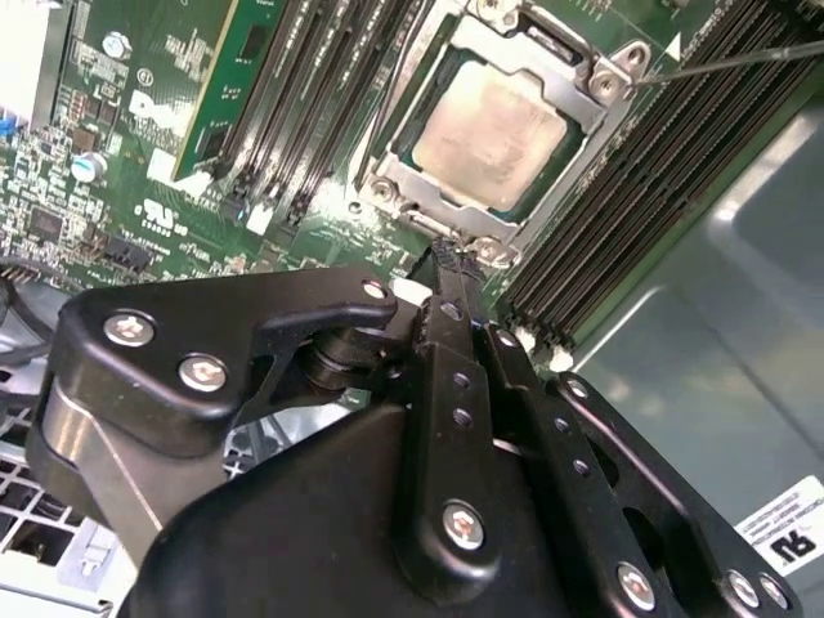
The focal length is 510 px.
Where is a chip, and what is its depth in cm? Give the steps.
Location: (491, 135)
Edges: (448, 198), (529, 76)
Apparent span = sqrt((529 - 448)**2 + (198 - 76)**2) = 146 px
True span ~ 4.8 cm
Depth = focal length * true span / apparent span = 510 * 4.8 / 146 = 16.8 cm
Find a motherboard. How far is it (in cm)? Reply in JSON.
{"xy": [187, 138], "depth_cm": 14.7}
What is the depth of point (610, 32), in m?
0.163
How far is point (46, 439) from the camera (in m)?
0.074
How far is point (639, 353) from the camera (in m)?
0.201
